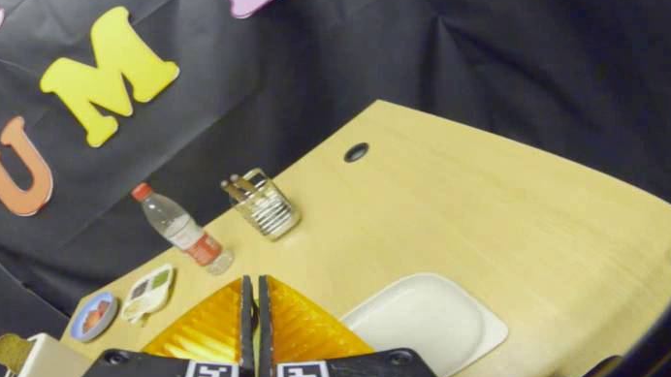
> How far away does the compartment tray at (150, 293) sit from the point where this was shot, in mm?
565 millimeters
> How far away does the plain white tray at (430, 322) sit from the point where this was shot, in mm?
259 millimeters
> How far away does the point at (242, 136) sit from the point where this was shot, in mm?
810 millimeters
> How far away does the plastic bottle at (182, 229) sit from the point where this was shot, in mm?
475 millimeters
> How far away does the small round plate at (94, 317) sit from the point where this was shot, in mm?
559 millimeters
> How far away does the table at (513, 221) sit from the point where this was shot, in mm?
296 millimeters
